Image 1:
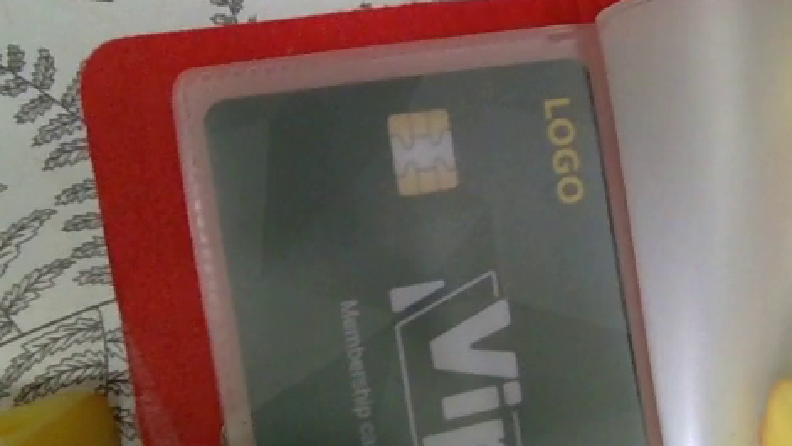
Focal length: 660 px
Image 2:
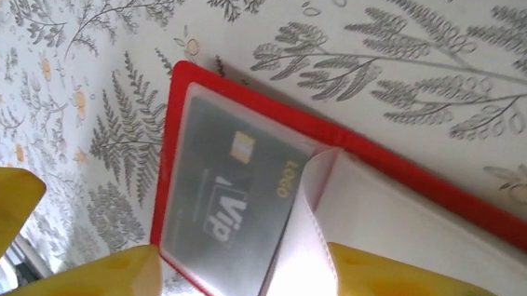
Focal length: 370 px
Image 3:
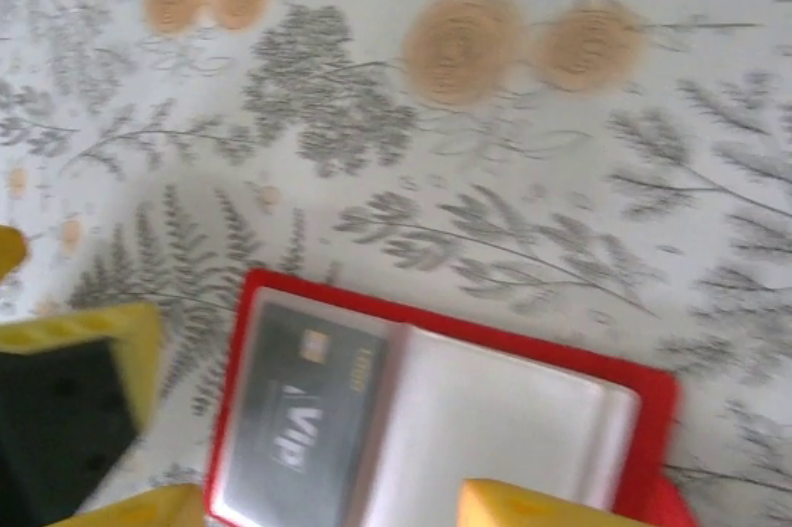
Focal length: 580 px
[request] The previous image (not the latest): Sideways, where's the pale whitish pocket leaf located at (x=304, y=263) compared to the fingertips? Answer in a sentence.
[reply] The arm's lateral step to align the jaws with the pale whitish pocket leaf located at (x=304, y=263) is 25 mm to the right.
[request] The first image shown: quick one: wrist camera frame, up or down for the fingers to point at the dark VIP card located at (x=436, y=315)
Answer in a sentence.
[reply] To aim directly at the dark VIP card located at (x=436, y=315), the end effector must shift, in its own camera frame, up.
